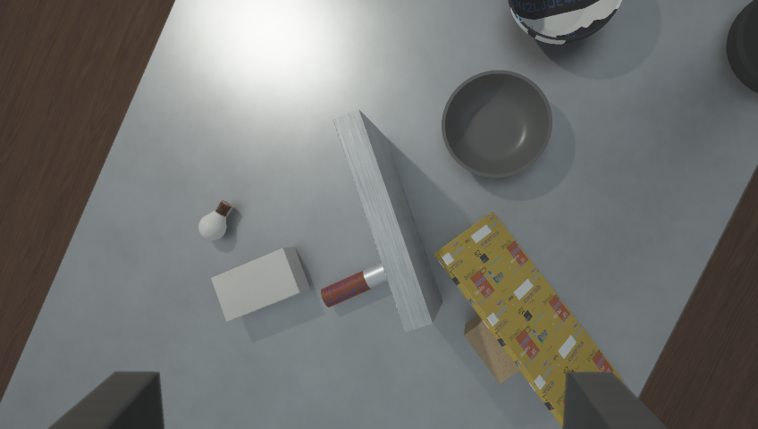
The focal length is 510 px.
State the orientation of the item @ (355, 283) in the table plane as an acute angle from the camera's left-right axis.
24 degrees
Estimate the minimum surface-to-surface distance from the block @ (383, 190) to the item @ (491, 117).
4.9 centimeters
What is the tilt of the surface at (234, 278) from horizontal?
0 degrees
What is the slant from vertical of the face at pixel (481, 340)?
90 degrees
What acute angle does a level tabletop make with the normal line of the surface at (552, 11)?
90 degrees
